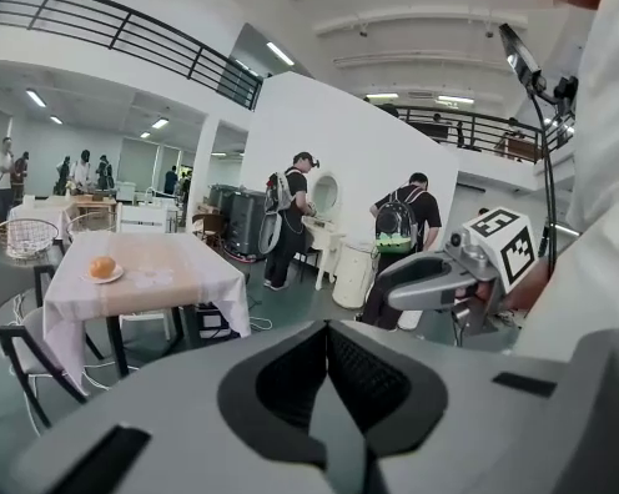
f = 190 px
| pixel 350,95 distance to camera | 2.41 m |
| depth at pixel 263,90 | 3.42 m |
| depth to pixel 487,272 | 0.16 m |
